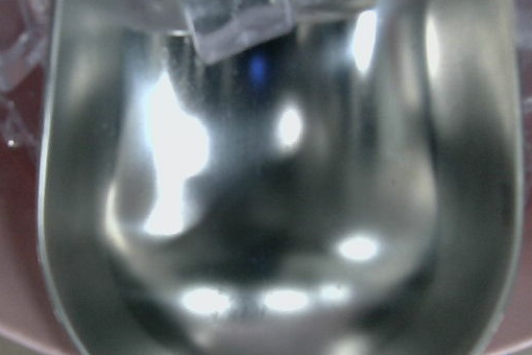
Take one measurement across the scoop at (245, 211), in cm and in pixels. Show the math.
True size ≈ 10.5 cm
Opposite edges: (39, 211), (521, 211)
Size in pixels = 521 - 39 = 482 px
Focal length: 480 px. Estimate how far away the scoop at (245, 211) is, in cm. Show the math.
Depth = focal length × true size / size in pixels = 480 × 10.5 / 482 = 10.5 cm
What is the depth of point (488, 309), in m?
0.10
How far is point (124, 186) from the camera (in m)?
0.11
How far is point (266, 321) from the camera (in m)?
0.12
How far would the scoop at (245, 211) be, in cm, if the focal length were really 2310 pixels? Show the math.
Depth = focal length × true size / size in pixels = 2310 × 10.5 / 482 = 50.3 cm
